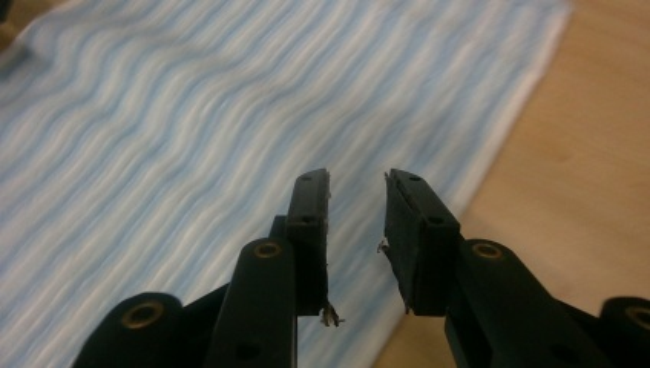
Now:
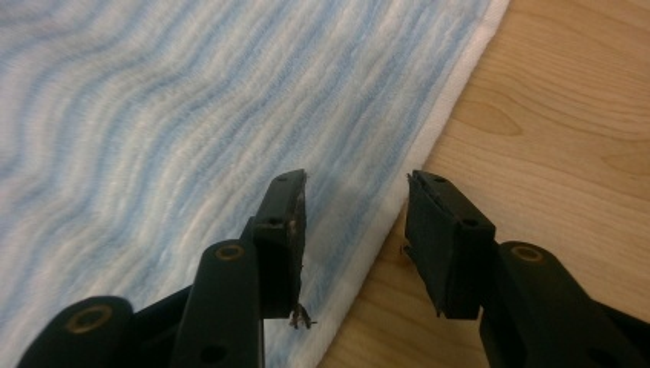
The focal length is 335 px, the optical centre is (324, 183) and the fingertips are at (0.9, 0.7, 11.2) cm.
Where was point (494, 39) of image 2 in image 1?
[543, 80]
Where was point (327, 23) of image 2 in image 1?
[408, 61]
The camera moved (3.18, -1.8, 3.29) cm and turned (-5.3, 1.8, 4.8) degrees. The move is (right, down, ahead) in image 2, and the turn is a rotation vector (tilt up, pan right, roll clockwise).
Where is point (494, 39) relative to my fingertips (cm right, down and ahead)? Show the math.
In image 1: (543, 80)
Lens distortion: small
Without the rotation = (543, 80) rotated by (5.3, -1.8, -4.8) degrees = (525, 29)
Parallax in x = 525 − 494 = 31 px
Pixels from centre = 525 − 324 = 201 px
Depth = (focal length × move right − pixels from centre × move ahead) / parallax = (335 × 3.18 − 201 × 3.29) / 31 = (1065.3 − 661.29) / 31 = 404.01 / 31 = 13.0 cm
Right of the camera ≈ 6.7 cm
Down from the camera ≈ -5.7 cm
Offset = (right, down, depth) − fingertips = (6.7, -5.7, 13.0) − (0.9, 0.7, 11.2) = (5.8, -6.4, 1.8) cm
If I closed now, would that point be between the fingertips? no
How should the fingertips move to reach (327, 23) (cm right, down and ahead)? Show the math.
In image 1: (408, 61)
Lens distortion: small
Without the rotation = (408, 61) rotated by (5.3, -1.8, -4.8) degrees = (388, 19)
Parallax in x = 388 − 327 = 61 px
Pixels from centre = 388 − 324 = 64 px
Depth = (focal length × move right − pixels from centre × move ahead) / parallax = (335 × 3.18 − 64 × 3.29) / 61 = (1065.3 − 210.56) / 61 = 854.74 / 61 = 14.0 cm
Right of the camera = (x − centre x) × depth / focal length = (327 − 324) × 14.0 / 335 = 0.1 cm
Down from the camera = (y − centre y) × depth / focal length = (23 − 183) × 14.0 / 335 = -6.7 cm
Offset = (right, down, depth) − fingertips = (0.1, -6.7, 14.0) − (0.9, 0.7, 11.2) = (-0.8, -7.4, 2.8) cm
If I closed now, would that point be between the fingertips? no
